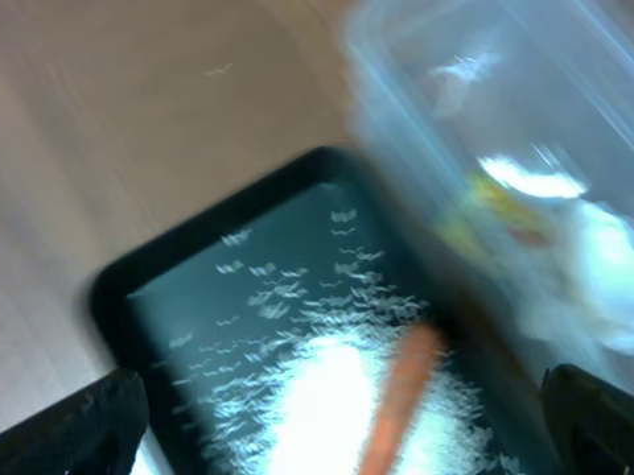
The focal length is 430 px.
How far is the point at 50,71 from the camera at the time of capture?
0.326m

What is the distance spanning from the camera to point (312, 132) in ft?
1.045

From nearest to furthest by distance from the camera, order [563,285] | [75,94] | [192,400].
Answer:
[192,400]
[563,285]
[75,94]

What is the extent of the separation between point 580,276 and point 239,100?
0.280 metres

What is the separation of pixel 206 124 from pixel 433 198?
17.4 cm

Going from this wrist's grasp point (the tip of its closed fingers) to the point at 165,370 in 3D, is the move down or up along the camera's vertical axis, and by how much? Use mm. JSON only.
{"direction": "down", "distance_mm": 51}

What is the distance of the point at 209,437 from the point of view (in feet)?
0.885

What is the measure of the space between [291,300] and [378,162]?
117mm

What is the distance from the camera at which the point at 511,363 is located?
0.282 m

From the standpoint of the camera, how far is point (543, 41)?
0.341 m

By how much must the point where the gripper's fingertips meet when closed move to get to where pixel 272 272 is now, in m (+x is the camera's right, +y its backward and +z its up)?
(-0.034, -0.198, 0.010)

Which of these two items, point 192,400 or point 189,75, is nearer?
point 192,400

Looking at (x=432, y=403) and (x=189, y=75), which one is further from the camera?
(x=189, y=75)

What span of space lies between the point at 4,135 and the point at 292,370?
26.2 cm

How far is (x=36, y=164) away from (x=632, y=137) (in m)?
0.447

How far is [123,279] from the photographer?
0.932 ft

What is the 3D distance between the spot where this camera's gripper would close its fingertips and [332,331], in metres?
0.192

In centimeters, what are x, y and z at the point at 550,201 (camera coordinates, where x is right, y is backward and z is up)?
(17.3, -30.8, 2.7)

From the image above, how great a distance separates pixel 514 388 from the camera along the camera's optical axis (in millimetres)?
278

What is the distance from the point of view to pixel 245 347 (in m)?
0.282

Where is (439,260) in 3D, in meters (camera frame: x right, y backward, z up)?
(0.086, -0.295, -0.016)

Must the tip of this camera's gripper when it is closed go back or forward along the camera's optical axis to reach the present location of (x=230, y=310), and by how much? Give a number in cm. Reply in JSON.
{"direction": "forward", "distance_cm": 19.2}

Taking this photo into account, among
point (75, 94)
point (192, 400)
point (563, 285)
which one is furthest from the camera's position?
point (75, 94)

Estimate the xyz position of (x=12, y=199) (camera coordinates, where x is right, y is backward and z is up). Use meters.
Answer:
(-0.208, -0.303, 0.026)

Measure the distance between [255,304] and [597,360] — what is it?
0.238 meters

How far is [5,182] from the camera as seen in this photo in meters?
0.306

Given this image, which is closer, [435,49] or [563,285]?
[563,285]
